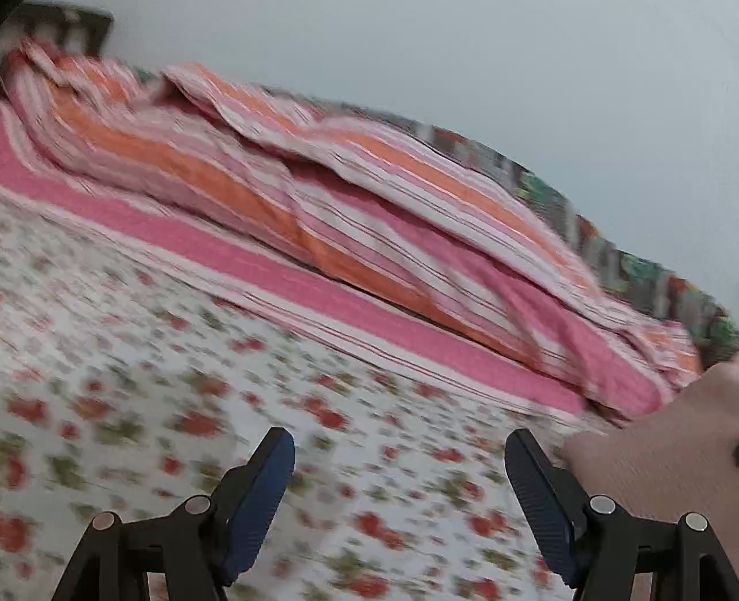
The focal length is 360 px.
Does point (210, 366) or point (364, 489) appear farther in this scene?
point (210, 366)

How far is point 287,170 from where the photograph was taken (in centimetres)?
38.9

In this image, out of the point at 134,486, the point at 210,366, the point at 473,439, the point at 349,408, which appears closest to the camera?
the point at 134,486

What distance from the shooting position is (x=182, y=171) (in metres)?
0.372

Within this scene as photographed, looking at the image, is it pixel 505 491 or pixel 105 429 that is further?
pixel 505 491

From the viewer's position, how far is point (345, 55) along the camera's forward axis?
57.6 cm

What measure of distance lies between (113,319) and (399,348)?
0.290 meters

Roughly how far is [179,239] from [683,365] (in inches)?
33.33

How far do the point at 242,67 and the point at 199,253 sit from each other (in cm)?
50.4

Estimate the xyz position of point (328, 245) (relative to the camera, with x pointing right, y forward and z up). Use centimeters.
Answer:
(-4.7, 40.3, 6.3)

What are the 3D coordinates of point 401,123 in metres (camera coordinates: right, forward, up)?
(0.043, 0.492, 0.270)

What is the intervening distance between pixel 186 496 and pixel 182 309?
0.602 ft

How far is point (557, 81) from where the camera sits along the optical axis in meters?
0.538

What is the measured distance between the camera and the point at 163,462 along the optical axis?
160mm

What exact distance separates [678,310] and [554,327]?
38.8 centimetres

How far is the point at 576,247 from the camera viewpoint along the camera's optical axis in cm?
54.0

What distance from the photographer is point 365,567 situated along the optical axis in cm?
15.5

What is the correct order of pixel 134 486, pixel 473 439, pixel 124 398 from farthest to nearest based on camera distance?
1. pixel 473 439
2. pixel 124 398
3. pixel 134 486

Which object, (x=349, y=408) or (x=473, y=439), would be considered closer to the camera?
(x=349, y=408)

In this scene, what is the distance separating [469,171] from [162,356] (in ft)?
1.437

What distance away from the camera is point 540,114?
1.852 feet

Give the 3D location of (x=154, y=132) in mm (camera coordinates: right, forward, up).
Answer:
(-279, 361, 224)

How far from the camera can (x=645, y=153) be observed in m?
0.555
